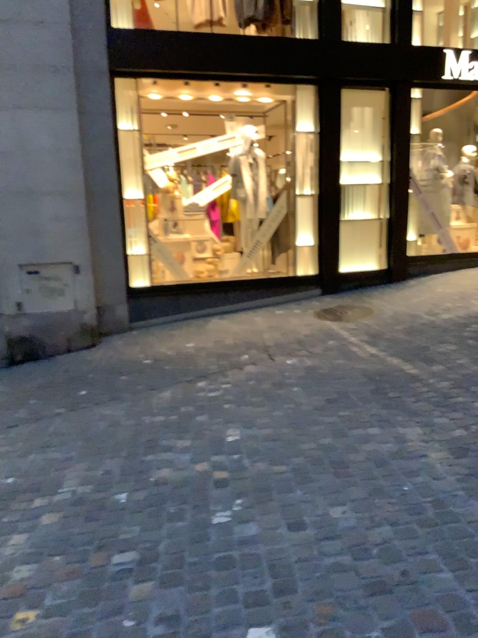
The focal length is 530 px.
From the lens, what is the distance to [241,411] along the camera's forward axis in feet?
11.9

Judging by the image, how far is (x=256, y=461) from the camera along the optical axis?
285 cm

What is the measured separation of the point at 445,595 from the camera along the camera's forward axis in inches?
67.5

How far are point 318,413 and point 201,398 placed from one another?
39.2 inches

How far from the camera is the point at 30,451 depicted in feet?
11.2

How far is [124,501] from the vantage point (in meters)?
2.61

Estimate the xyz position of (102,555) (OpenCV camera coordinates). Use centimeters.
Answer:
(-56, 100, 218)

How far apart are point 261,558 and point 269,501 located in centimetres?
41

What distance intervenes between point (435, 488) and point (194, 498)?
1.10 meters

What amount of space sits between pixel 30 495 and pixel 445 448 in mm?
2174

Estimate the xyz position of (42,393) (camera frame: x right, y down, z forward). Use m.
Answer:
(-1.68, 0.70, 4.58)

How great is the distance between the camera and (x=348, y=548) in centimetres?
201

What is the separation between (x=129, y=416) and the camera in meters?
3.82

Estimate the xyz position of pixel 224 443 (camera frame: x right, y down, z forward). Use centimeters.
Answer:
(-8, 77, 313)

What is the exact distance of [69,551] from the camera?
225cm

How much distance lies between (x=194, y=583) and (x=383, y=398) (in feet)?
6.48

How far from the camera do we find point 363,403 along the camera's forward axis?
136 inches
